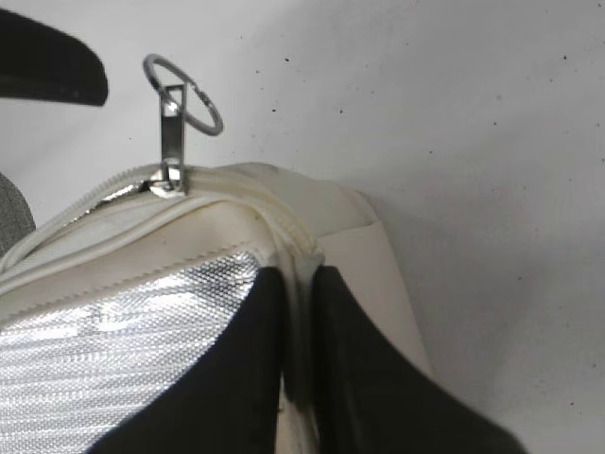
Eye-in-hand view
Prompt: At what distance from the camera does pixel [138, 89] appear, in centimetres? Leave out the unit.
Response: 28.9

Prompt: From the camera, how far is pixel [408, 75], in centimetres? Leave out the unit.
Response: 23.0

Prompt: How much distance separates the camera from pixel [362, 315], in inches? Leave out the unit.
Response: 3.7

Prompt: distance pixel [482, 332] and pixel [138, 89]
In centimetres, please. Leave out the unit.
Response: 23.9

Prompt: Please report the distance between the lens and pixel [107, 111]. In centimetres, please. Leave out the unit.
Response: 29.8

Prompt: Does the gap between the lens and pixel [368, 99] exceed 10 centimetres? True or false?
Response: True.

